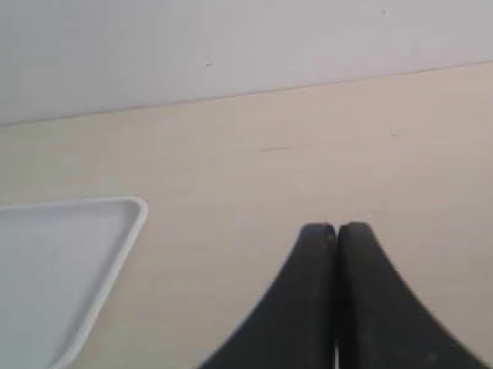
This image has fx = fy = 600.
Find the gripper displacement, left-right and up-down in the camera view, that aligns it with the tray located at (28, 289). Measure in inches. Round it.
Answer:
left: 9in; down: 8in
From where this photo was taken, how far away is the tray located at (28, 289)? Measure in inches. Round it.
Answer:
17in
